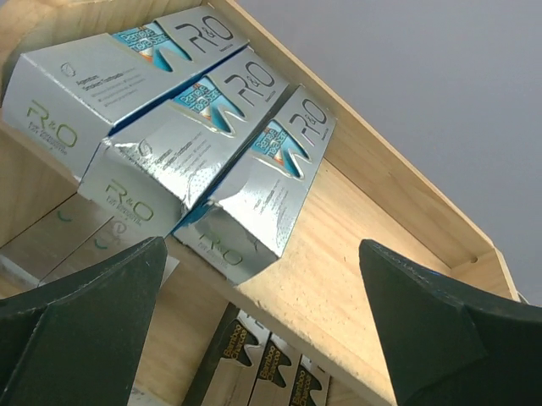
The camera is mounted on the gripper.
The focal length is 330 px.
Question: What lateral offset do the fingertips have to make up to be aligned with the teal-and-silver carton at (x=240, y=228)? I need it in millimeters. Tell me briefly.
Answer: Probably 10 mm to the left.

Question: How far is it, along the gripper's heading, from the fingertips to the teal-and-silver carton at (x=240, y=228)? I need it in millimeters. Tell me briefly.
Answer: Close to 12 mm.

